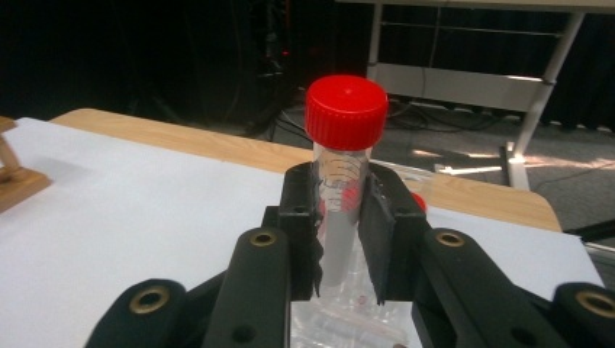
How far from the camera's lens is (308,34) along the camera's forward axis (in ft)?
5.983

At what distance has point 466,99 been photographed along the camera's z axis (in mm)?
1496

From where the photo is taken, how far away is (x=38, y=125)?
512mm

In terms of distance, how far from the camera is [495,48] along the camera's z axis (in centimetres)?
164.5

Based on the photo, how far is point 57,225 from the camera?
0.323 metres

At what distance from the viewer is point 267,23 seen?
1.918 metres

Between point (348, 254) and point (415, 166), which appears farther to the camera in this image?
point (415, 166)

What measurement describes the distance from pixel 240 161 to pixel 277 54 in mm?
1699

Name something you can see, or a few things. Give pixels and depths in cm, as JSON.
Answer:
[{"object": "tube", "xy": [341, 210], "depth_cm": 8.5}]

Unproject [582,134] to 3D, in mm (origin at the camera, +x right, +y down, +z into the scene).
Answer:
(1506, -215, 1710)

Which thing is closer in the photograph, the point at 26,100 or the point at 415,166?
the point at 26,100

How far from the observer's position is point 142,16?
1.369 meters

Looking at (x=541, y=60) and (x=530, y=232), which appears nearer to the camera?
(x=530, y=232)

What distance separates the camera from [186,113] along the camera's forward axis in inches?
63.90

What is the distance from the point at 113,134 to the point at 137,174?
185 millimetres

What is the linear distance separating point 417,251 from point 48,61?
1539mm

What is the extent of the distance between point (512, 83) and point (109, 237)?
5.228 ft

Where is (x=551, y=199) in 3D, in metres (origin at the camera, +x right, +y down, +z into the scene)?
(1.006, 0.107, 1.284)
